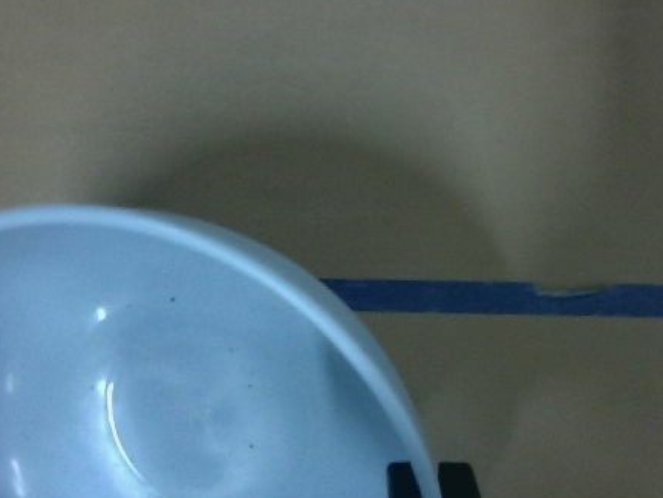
By my estimate, point (415, 468) is 14 cm from the camera.
The depth of point (245, 439) is 21 cm.
The distance between the lens and point (585, 258) is 20 cm.
